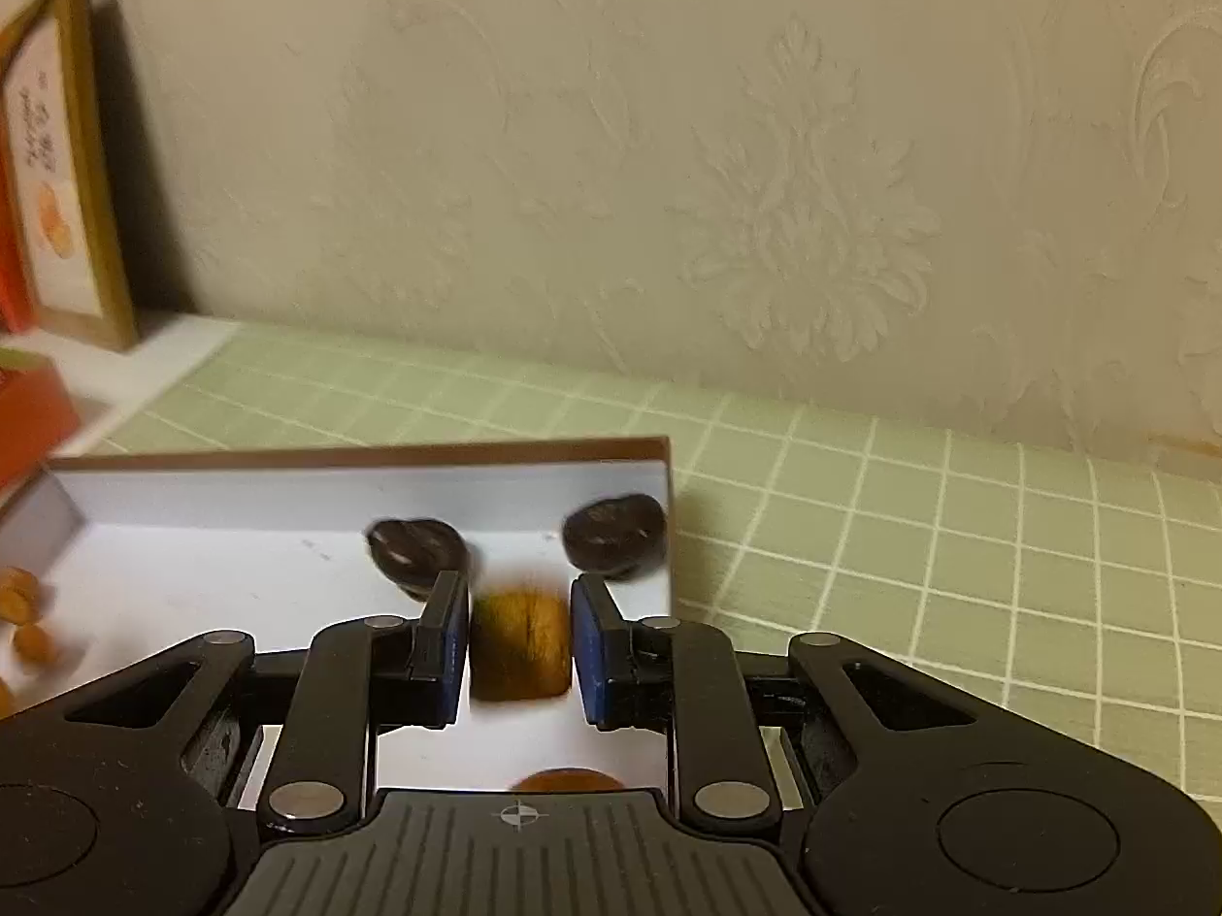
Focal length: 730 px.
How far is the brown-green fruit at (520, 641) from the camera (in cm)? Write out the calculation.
Physical size ≈ 2.1 cm
Opposite edges: (520, 583), (520, 702)
Size in pixels = 702 - 583 = 119 px
Distance from the camera = focal length × physical size / size in pixels = 730 × 2.1 / 119 = 12.9 cm
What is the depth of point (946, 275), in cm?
28.5
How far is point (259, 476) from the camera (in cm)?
30.2
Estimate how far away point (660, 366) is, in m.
0.396
